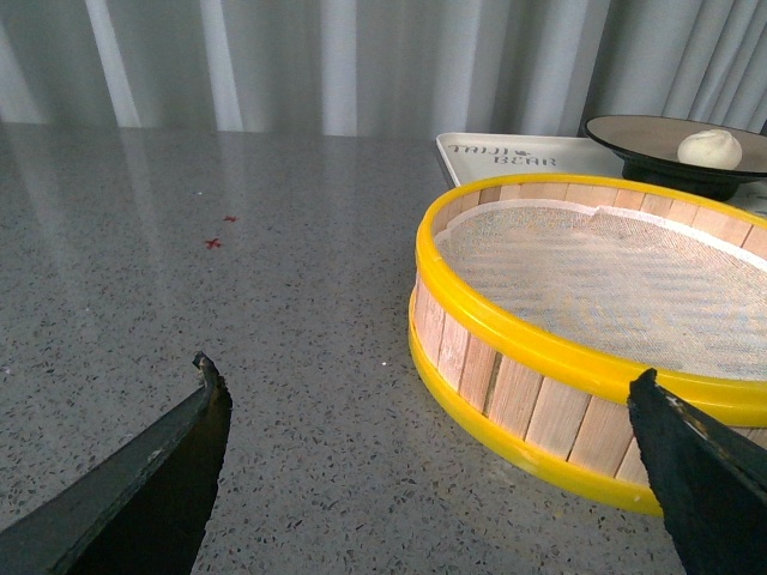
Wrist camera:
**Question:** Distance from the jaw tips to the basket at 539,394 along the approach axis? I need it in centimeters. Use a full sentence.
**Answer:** Moving straight along its axis, the tool tip reaches the level of the basket at 539,394 after 6.3 centimeters.

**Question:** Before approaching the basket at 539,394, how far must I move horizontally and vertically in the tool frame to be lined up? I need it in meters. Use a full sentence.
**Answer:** In the gripper's own frame, pointing the fingers straight at the basket at 539,394 calls for a shift of 0.052 meters right and 0.056 meters down.

